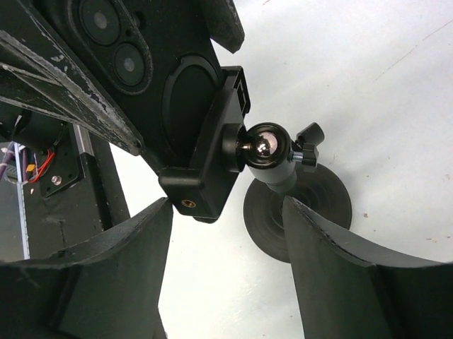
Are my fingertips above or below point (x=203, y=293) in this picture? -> The fingertips appear above point (x=203, y=293) in the picture.
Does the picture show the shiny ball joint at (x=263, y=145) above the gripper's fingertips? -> Yes.
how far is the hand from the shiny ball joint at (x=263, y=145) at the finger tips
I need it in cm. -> Estimated at 3.7 cm.
